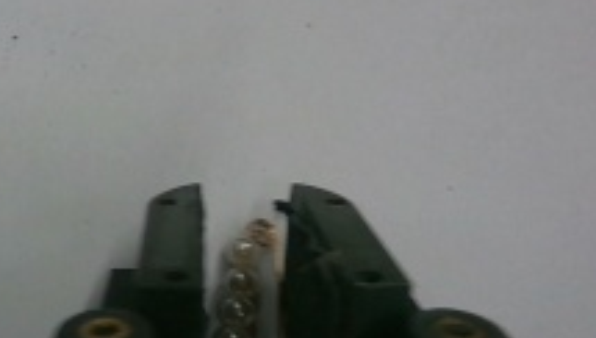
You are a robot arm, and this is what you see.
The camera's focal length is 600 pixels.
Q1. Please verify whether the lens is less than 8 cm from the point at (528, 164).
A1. No.

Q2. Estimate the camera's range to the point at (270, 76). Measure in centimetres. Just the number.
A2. 13.7

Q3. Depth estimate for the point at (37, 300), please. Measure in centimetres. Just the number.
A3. 10.2

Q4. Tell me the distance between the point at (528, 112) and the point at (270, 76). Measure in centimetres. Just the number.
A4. 5.7

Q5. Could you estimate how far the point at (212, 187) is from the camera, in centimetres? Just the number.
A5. 12.0

